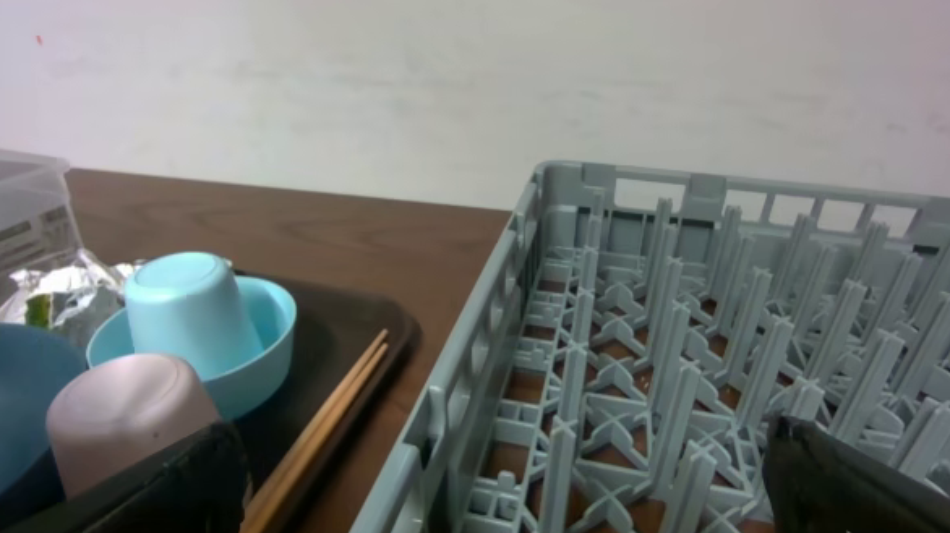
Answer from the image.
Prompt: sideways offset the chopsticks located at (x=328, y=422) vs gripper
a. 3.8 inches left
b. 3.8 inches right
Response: a

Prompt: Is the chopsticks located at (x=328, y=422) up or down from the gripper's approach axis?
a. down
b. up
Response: a

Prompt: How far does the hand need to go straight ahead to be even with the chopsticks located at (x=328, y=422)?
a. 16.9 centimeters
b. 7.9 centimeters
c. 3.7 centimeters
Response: a

